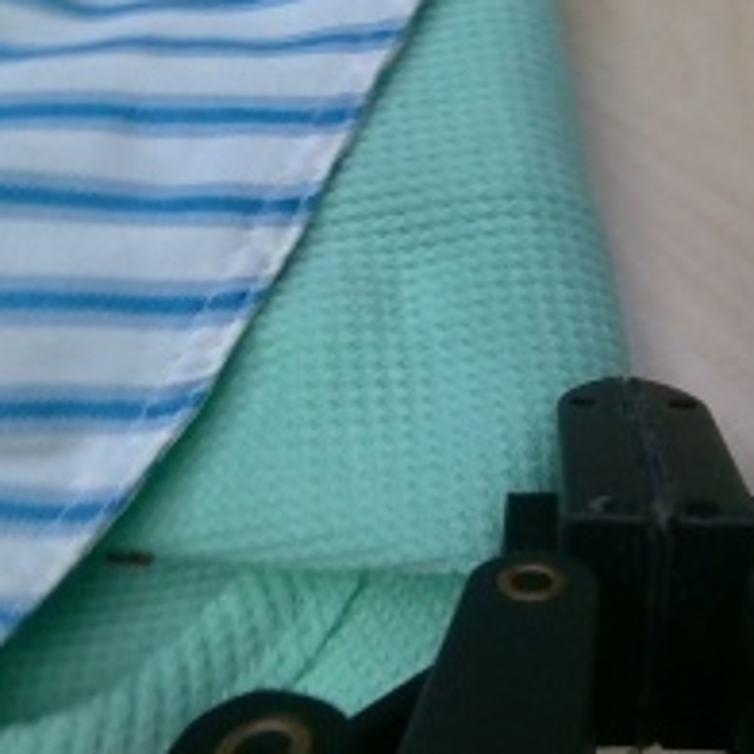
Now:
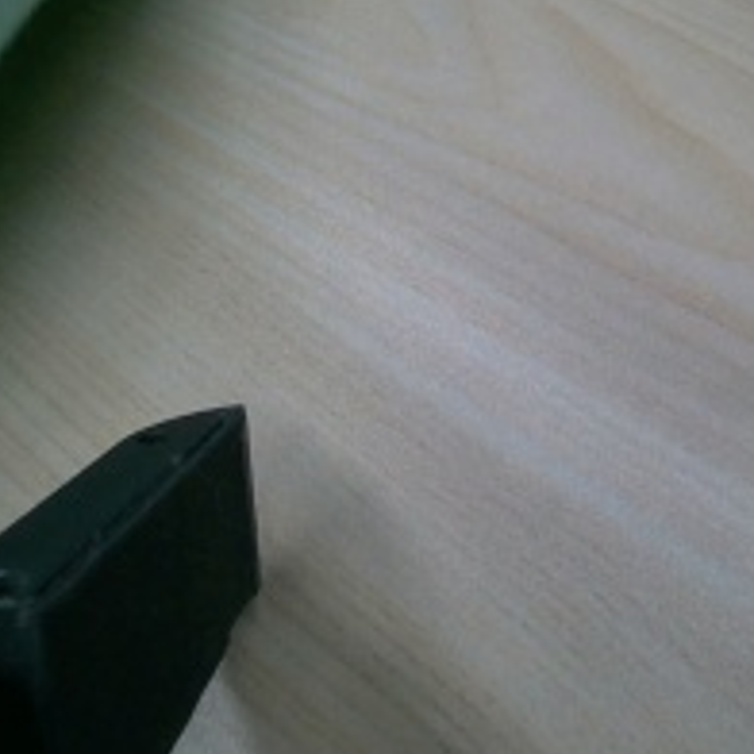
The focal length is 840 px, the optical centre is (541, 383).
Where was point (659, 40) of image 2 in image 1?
out of view
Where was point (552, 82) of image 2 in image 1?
out of view
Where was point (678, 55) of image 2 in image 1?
out of view
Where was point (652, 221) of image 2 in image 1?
out of view
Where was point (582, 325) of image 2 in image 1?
out of view
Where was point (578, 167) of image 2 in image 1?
out of view
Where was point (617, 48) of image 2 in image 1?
out of view
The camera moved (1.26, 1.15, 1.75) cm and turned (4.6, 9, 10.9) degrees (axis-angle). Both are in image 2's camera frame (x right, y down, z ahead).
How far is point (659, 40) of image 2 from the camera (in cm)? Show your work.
Match in image 1: out of view, so can't triangulate
Estimated depth ≈ 14.3 cm
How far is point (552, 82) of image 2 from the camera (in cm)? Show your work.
Match in image 1: out of view, so can't triangulate
Estimated depth ≈ 13.8 cm
